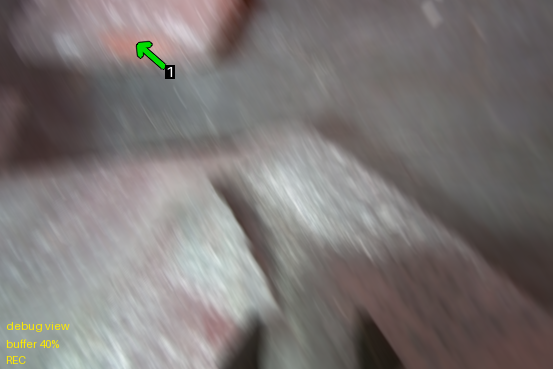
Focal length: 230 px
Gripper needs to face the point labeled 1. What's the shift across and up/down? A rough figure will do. Left: 11 cm, then up: 11 cm
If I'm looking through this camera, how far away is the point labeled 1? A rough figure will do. 15 cm
